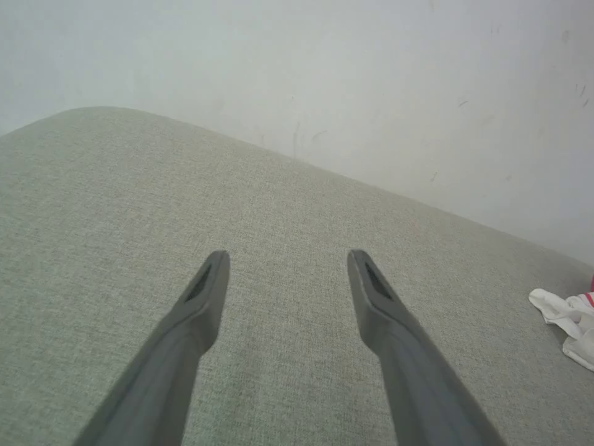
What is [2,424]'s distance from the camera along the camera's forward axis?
119mm

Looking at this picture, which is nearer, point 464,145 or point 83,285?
point 83,285

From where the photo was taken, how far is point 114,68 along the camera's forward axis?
0.509 m

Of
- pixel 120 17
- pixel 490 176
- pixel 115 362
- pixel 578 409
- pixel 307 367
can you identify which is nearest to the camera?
pixel 115 362

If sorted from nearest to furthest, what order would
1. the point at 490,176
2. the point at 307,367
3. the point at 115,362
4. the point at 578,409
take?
the point at 115,362 < the point at 307,367 < the point at 578,409 < the point at 490,176

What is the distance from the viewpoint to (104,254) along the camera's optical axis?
0.631 feet

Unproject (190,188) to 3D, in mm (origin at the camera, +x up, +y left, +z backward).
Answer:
(30, 94, -270)

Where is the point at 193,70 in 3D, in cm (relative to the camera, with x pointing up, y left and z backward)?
(25.1, 17.2, -49.7)

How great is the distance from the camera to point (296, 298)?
7.95 inches

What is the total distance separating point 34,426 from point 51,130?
29.5cm

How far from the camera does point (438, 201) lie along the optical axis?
0.589 metres

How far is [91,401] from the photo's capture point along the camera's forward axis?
13.4 cm

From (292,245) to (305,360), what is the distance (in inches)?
3.63

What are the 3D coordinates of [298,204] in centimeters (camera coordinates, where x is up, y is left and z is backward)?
(1.8, -0.1, -29.7)

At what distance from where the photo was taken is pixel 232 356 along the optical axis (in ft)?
0.538

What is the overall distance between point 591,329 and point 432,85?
0.381 meters

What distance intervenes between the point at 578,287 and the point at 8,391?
19.47 inches

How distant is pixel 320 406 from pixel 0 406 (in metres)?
0.141

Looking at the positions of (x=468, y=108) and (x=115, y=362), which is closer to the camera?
(x=115, y=362)

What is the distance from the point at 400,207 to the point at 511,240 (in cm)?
16.9

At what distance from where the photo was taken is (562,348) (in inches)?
9.28

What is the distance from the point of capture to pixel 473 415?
0.172ft

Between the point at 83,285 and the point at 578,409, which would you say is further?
the point at 578,409
